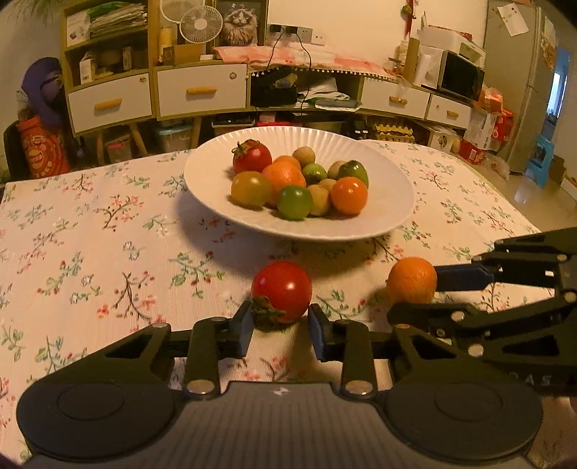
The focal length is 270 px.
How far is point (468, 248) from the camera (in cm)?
22.3
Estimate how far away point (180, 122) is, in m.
1.00
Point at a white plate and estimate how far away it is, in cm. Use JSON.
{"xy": [390, 213], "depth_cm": 20.1}
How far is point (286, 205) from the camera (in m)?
0.20
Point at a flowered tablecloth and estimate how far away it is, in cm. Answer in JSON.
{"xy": [90, 235], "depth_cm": 20.2}
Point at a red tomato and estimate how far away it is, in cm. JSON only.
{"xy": [282, 290], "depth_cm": 14.9}
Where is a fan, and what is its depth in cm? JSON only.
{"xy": [200, 25], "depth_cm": 79.4}
